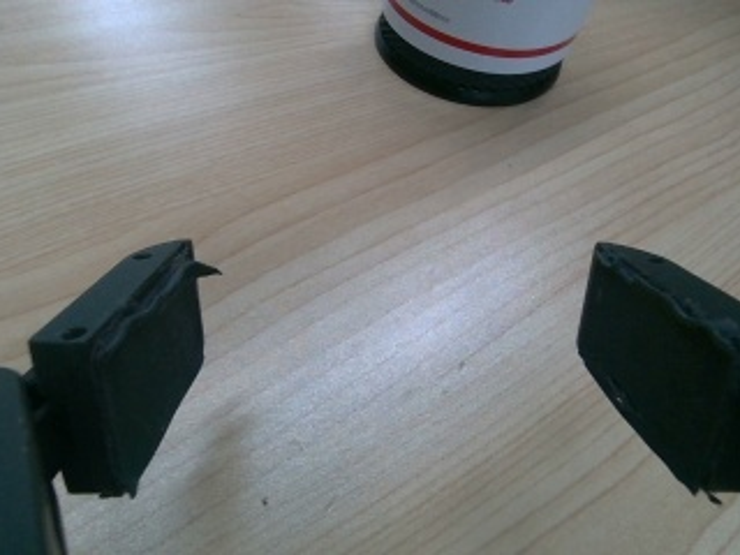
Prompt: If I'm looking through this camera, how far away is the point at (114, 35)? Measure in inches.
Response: approximately 8.0 inches

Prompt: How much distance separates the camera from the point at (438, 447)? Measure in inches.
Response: approximately 5.0 inches

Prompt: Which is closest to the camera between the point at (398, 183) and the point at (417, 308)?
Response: the point at (417, 308)

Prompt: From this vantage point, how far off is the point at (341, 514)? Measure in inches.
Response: approximately 4.6 inches

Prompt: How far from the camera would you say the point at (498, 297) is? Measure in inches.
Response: approximately 6.1 inches

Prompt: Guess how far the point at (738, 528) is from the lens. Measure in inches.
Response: approximately 4.9 inches

